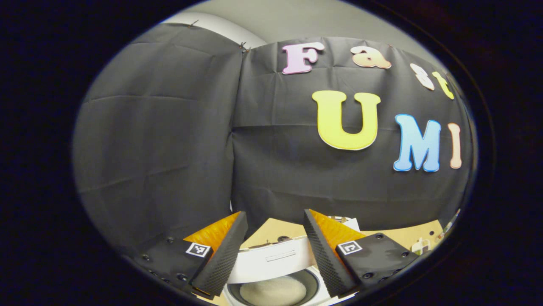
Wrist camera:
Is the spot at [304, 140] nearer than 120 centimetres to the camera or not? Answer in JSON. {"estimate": true}
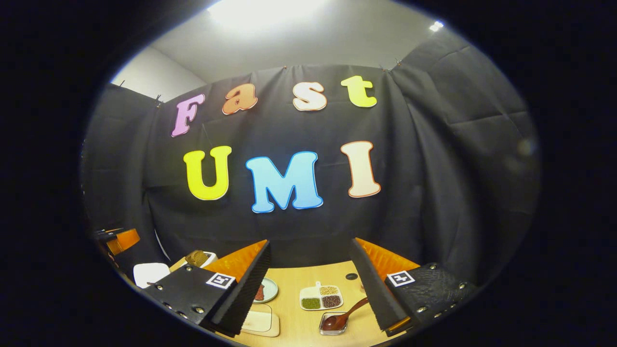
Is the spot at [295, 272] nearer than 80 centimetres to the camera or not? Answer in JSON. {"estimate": true}
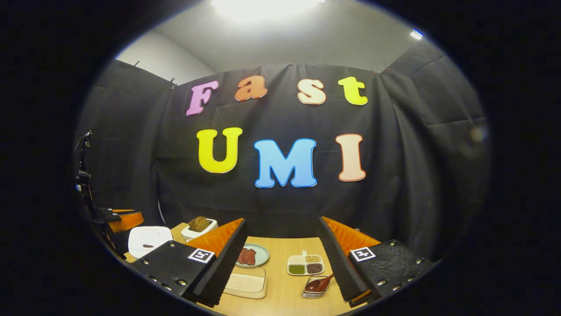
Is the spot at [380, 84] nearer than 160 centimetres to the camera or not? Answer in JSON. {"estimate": true}
